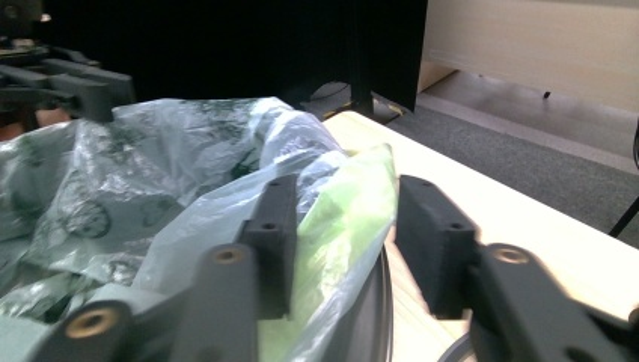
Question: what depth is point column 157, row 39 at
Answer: About 117 cm from the camera.

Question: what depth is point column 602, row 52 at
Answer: About 116 cm from the camera.

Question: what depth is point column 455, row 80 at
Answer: About 205 cm from the camera.

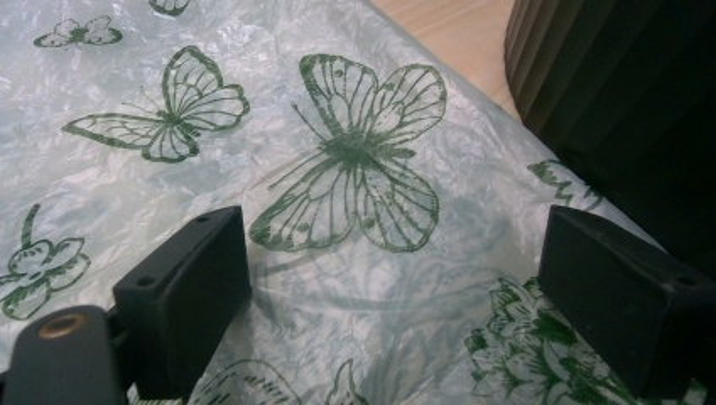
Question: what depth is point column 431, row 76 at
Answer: About 13 cm from the camera.

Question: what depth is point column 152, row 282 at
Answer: About 6 cm from the camera.

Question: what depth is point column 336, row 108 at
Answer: About 13 cm from the camera.

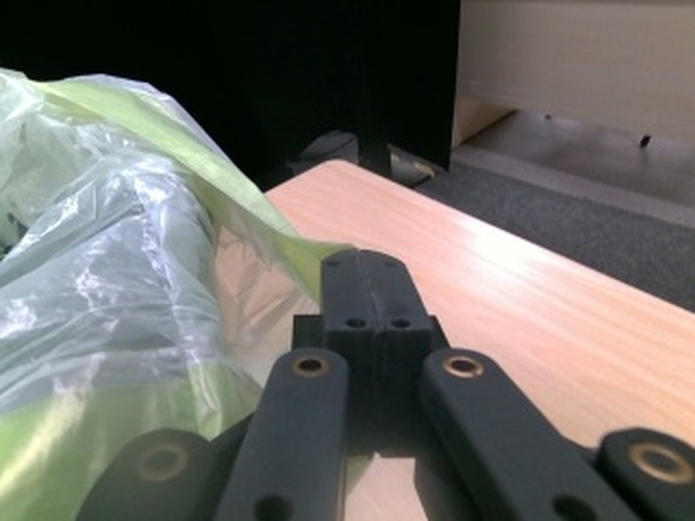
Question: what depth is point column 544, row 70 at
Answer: About 153 cm from the camera.

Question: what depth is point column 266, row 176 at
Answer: About 176 cm from the camera.

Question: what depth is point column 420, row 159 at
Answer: About 168 cm from the camera.

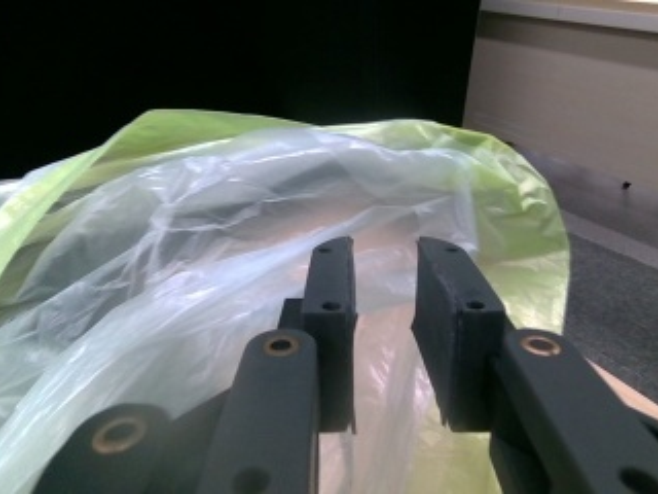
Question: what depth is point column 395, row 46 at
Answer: About 142 cm from the camera.

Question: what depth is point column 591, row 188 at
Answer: About 178 cm from the camera.

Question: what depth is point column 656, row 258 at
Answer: About 142 cm from the camera.

